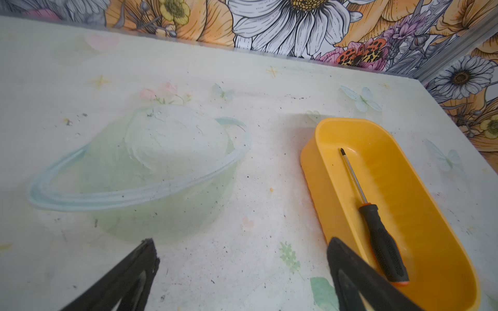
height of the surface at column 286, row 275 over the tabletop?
0.0 inches
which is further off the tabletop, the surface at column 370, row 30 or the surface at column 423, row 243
the surface at column 370, row 30
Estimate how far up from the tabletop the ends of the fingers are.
5.3 inches
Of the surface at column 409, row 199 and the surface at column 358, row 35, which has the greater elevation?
the surface at column 358, row 35
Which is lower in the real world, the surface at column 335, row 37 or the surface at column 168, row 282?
the surface at column 168, row 282
